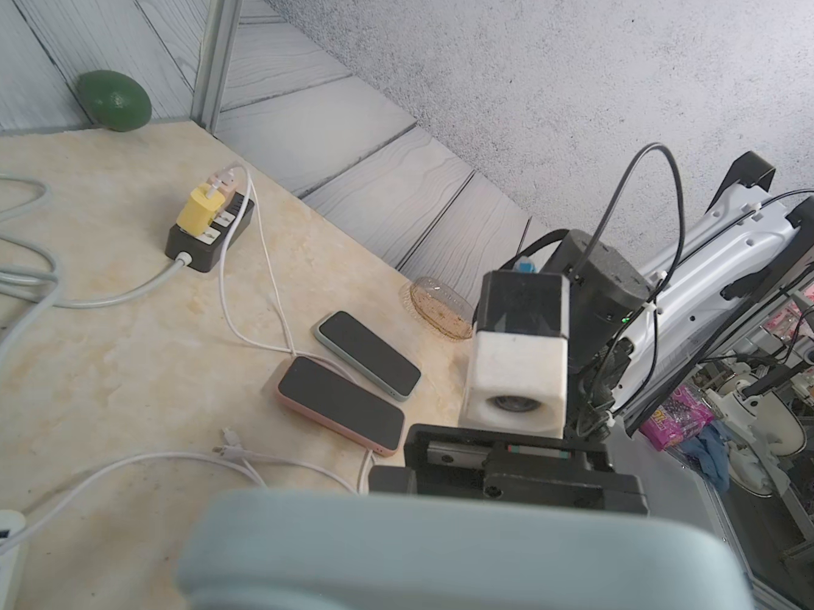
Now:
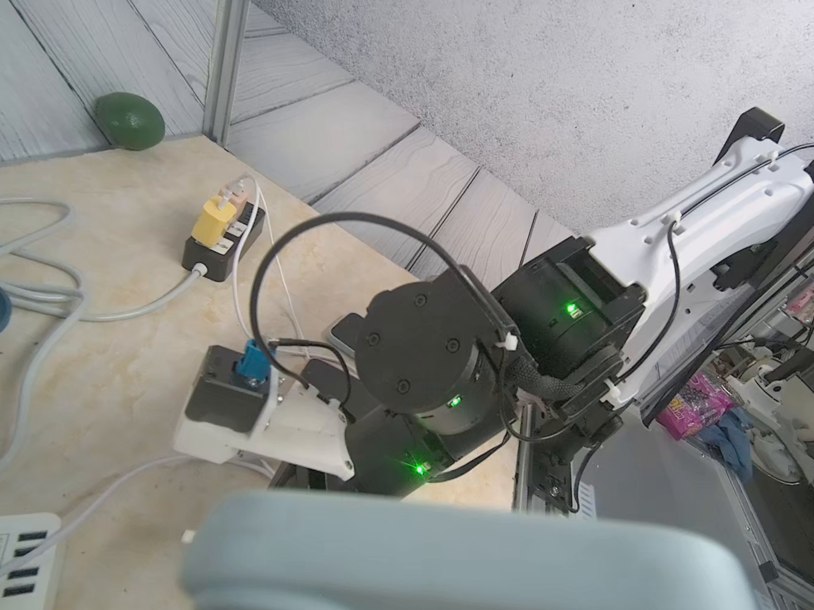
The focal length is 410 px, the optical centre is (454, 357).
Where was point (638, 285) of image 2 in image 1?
moved
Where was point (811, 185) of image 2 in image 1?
moved
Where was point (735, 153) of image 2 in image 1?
moved
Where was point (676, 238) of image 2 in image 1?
moved
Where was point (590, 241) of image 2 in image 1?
moved
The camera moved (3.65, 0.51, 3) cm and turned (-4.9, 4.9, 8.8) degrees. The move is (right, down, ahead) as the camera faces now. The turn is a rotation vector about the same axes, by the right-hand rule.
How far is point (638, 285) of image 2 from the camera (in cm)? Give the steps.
Match in image 1: it moved, so can't triangulate
Depth: about 24.0 cm
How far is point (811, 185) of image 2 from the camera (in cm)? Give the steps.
Match in image 1: it moved, so can't triangulate
Depth: about 30.8 cm
